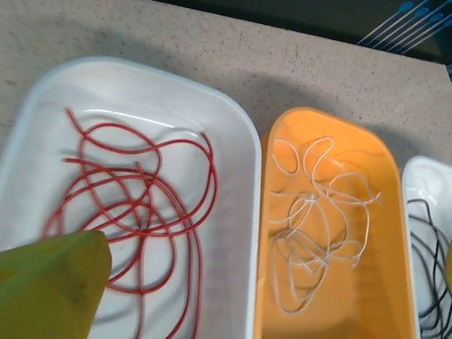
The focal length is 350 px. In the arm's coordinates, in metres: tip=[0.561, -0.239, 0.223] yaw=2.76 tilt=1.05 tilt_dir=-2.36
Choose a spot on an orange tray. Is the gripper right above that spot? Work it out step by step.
Orange tray: at (384, 294)
Going straight down, the gripper lands at: (118, 274)
Error right in the image ≈ 0.238 m
Error up in the image ≈ -0.012 m
Image right, in the arm's axes = (cos(yaw), sin(yaw)) = (cos(2.76), sin(2.76)) = (-0.928, 0.372)
Image up, in the arm's axes = (-sin(yaw), cos(yaw)) = (-0.372, -0.928)
Move = error right * image right + error up * image up = 0.238 * (-0.928, 0.372) + (-0.012) * (-0.372, -0.928) = (-0.216, 0.100) m
New position = tip + move = (0.561, -0.239) + (-0.216, 0.100) = (0.345, -0.139) m
Distance to move = sqrt((-0.216)^2 + 0.100^2) = 0.238 m
Lined up (within 0.02 m)? 0.238 >= 0.02, so no
